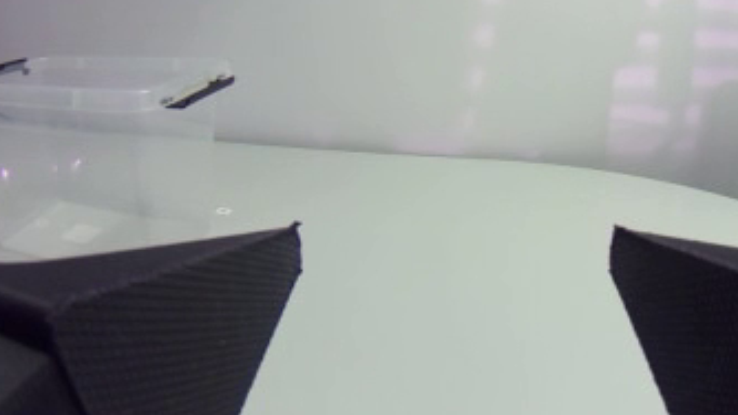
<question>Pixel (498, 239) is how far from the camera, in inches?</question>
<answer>~20.9 inches.</answer>
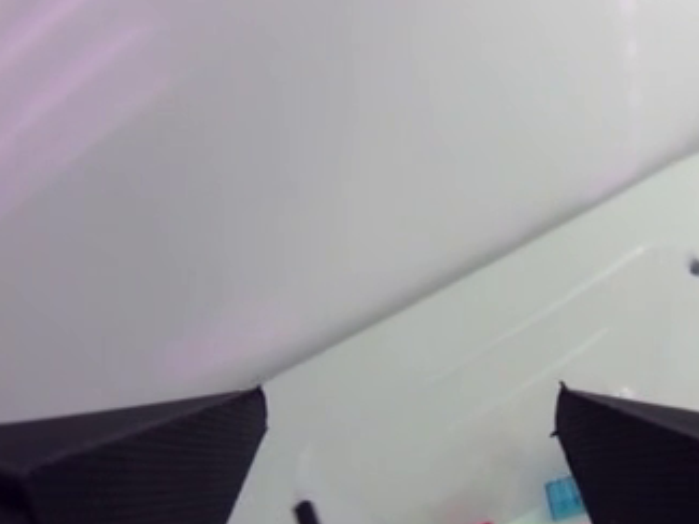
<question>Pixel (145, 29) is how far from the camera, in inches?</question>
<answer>~15.7 inches.</answer>
